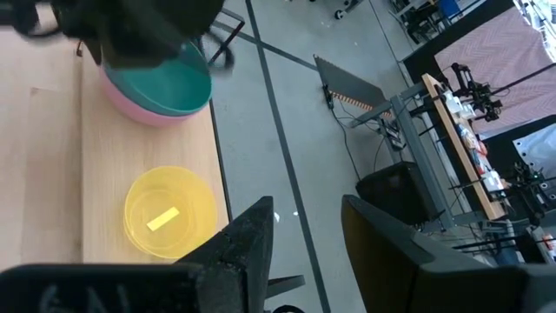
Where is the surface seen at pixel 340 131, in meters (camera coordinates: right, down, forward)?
(0.577, -0.251, 2.623)

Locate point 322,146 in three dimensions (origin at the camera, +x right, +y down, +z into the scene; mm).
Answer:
(362, -100, 2340)

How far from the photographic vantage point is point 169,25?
0.185m

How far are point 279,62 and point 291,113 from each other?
1.661 feet

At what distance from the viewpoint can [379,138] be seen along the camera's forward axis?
10.222 ft

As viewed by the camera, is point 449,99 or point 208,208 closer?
point 208,208

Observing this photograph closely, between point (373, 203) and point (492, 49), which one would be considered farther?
point (492, 49)

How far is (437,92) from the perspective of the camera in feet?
7.287

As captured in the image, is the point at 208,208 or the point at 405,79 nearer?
the point at 208,208

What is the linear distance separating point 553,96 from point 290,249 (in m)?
3.498

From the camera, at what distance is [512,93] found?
131.75 inches

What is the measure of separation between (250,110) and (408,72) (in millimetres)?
3939

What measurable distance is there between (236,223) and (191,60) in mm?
408

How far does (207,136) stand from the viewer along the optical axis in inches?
18.85

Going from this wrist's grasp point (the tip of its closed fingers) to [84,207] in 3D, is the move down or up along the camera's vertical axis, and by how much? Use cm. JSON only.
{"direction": "down", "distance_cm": 3.9}

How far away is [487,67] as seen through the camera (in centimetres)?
366.5

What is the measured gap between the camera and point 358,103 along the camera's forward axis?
3.087 metres

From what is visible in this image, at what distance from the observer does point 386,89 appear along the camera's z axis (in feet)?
12.783

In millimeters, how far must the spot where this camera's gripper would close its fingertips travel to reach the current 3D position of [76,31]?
259

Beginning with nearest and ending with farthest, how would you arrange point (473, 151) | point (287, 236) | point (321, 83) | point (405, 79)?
point (287, 236), point (473, 151), point (321, 83), point (405, 79)

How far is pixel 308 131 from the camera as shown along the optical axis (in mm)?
2289

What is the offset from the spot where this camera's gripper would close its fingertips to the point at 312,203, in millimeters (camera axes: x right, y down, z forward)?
(221, 300, 1863)

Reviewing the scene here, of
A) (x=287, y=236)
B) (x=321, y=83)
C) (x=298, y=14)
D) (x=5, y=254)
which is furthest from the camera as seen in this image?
(x=298, y=14)

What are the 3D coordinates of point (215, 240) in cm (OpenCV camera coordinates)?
(-1.6, 2.0, 6.8)

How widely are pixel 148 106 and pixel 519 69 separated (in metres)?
4.446

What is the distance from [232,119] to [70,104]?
55.49 inches

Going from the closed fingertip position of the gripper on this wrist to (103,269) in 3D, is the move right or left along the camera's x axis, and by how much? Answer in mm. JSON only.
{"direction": "left", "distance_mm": 32}
